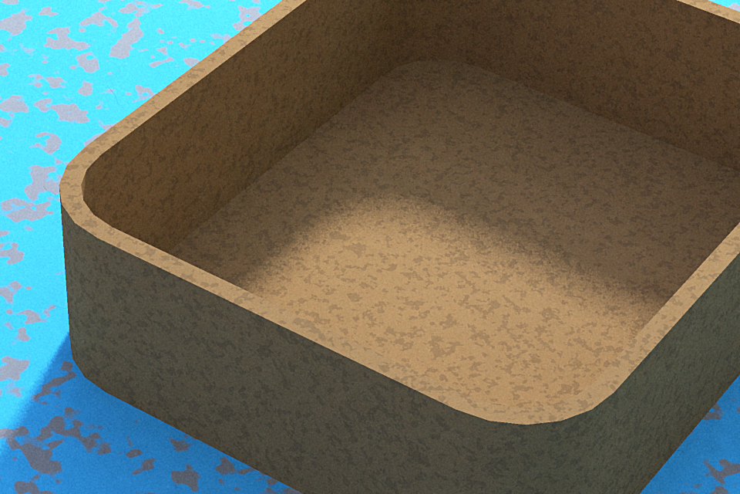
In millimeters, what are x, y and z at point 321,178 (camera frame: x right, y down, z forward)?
(-19, -26, 889)

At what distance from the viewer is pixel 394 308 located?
830 millimetres

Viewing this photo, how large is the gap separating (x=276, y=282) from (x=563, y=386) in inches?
4.52

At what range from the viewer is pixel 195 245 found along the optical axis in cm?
85.4

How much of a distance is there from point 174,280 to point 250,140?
0.466 ft

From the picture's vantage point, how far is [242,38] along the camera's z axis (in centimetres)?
84.5

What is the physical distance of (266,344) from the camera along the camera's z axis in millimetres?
730

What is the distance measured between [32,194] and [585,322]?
0.219m

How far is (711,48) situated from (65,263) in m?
0.266

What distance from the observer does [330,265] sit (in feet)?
2.782

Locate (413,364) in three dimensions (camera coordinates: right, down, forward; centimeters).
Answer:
(1.5, 4.1, 80.7)

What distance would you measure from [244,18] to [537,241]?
0.191 meters

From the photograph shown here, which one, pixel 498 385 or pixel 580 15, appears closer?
pixel 498 385

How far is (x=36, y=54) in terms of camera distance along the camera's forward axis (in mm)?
954

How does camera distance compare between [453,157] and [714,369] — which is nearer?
[714,369]

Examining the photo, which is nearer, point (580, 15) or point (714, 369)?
point (714, 369)

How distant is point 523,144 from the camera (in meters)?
0.910

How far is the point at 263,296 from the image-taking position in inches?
32.80

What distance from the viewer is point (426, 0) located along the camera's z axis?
3.069 ft

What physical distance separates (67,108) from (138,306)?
18.8 centimetres

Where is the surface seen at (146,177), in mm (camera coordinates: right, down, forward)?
(-80, -25, 818)
